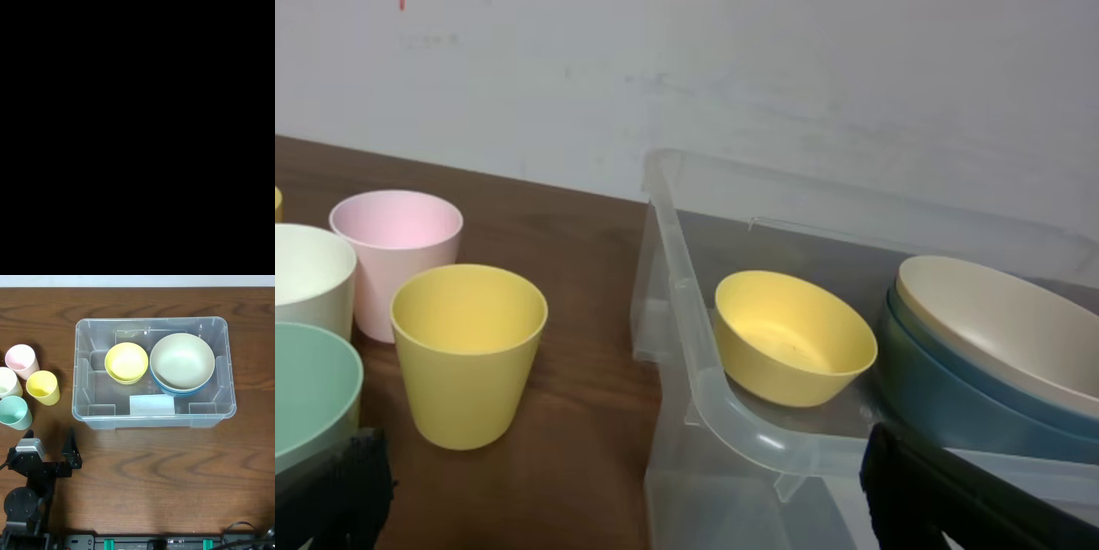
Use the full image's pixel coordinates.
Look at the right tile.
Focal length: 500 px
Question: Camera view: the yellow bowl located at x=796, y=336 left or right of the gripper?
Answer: right

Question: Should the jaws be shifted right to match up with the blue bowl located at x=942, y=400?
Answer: yes

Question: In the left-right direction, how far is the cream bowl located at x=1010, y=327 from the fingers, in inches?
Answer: right by 12.5 inches

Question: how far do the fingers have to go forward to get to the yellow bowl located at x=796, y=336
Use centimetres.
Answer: approximately 27.4 centimetres

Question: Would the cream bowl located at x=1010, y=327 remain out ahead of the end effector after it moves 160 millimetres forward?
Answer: yes

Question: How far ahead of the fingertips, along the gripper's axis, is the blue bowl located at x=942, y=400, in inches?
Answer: approximately 7.0 inches

